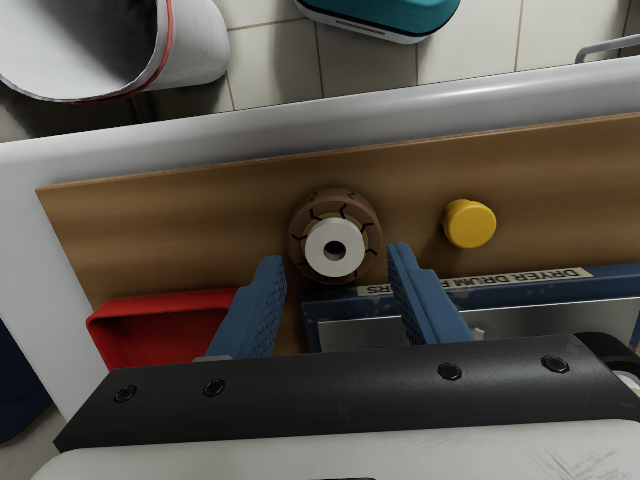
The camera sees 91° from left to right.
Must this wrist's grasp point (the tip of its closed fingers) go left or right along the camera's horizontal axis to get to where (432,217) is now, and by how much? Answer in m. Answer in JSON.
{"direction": "right", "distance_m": 0.065}

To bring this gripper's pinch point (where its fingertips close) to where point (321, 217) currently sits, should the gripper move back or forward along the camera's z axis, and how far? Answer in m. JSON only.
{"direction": "forward", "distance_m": 0.019}

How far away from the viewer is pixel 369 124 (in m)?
0.197

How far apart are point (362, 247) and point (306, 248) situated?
1.25 inches

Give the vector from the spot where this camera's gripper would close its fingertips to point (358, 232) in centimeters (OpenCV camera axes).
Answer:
(1.4, -1.8, 1.4)

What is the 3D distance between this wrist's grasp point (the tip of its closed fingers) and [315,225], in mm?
30

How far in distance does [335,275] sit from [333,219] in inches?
1.32

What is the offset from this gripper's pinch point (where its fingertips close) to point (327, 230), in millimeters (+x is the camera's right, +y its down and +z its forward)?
(-4, -19, 12)

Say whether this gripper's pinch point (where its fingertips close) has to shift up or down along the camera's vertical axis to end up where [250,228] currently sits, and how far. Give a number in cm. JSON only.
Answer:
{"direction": "up", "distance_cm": 2.1}

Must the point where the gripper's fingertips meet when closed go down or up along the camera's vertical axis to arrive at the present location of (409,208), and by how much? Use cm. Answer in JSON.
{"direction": "up", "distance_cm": 3.4}

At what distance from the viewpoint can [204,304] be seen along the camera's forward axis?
0.690ft

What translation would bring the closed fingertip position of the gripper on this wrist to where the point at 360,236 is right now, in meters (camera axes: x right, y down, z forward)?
(0.015, -0.015, 0.013)

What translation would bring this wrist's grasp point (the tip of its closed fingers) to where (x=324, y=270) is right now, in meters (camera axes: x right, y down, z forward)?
(-0.005, 0.004, 0.022)

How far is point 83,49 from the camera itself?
0.761 m

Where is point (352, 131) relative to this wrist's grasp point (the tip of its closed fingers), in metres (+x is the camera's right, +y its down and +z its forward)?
(0.013, -0.082, 0.035)

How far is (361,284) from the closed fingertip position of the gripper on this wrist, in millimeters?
69

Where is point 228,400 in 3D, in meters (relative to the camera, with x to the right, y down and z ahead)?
(-0.019, 0.033, 0.066)

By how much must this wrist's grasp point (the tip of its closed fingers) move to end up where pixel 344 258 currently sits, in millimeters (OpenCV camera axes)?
(6, -3, 19)

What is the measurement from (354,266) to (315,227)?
0.106 feet

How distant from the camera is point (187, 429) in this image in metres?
0.061
